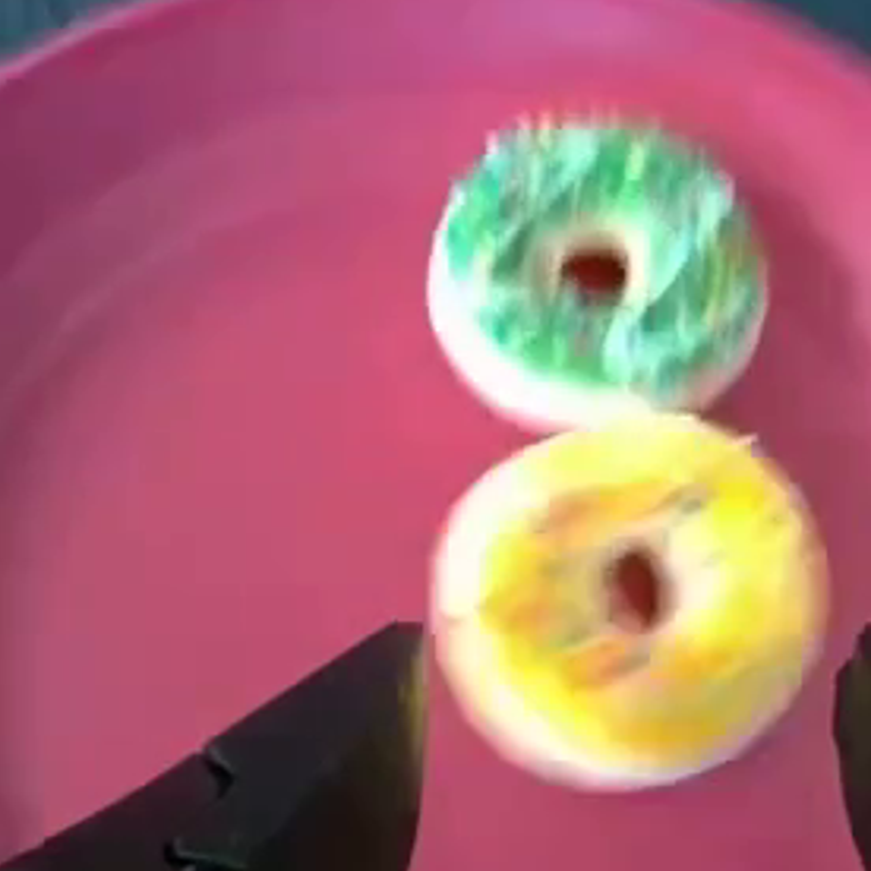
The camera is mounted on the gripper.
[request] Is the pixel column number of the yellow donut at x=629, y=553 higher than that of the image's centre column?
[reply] yes
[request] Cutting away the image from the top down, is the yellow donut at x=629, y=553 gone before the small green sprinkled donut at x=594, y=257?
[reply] no
